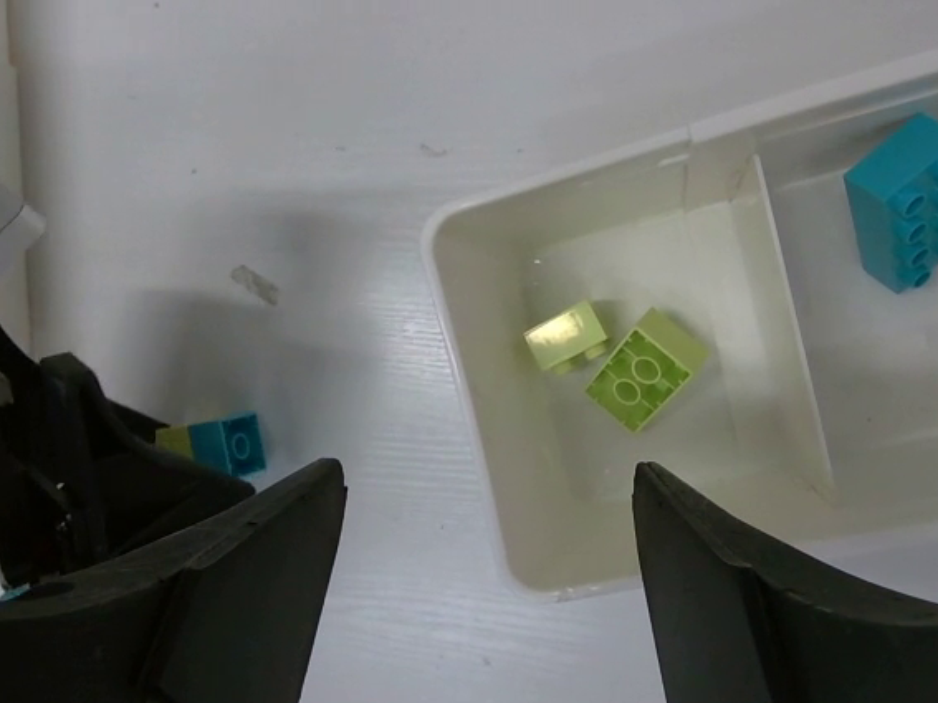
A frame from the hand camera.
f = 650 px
Prompt: Sliding a ruler held flat across the picture from its bottom edge upward, which of the lime brick at (x=659, y=356) or the cyan lego at (x=905, y=189) does the ruler reach first?
Response: The lime brick

Prompt: If the picture were gradually cropped from its left side, which of the lime brick at (x=659, y=356) or the cyan lego at (x=905, y=189) would survive longer?
Response: The cyan lego

Prompt: When the cyan lego at (x=905, y=189) is spotted after the lime brick at (x=659, y=356) during a straight side-to-side glance across the photo, toward which side, left or right, is the glance moving?
Response: Right

Prompt: Suppose the image is mirrored so that its top and bottom trade places. Is the white plastic tray at (x=851, y=409) then on the left or right side?
Response: Right

